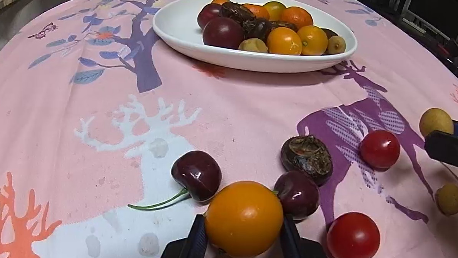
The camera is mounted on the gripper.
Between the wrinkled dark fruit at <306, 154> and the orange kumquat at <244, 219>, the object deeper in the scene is the wrinkled dark fruit.
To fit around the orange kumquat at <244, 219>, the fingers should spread 4 cm.
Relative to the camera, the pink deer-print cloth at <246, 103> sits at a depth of 19 cm.
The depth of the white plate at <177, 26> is 26 cm.
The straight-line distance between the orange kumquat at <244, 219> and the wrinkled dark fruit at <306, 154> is 7 cm.
